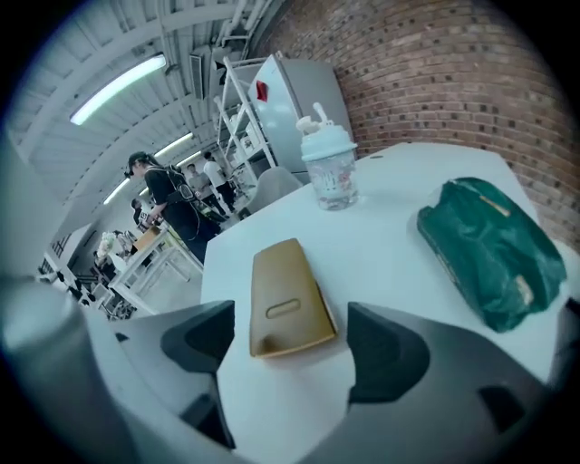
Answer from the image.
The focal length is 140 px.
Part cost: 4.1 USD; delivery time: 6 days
- Is the white table at <389, 227> further away from the camera than the spot at <373, 121>? True or false?
- false
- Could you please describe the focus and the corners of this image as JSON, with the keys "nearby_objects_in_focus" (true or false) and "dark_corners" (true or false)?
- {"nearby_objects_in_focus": true, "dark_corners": true}
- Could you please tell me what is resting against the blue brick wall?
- The brick wall is reddish-brown rather than blue, and a tall pale cabinet-like unit stands by it.
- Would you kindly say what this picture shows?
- A fisheye view from a gripper shows a white table holding a brown case-like object, a lidded clear cup and a green package, with people working in a room beyond.
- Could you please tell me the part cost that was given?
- 4.1 USD
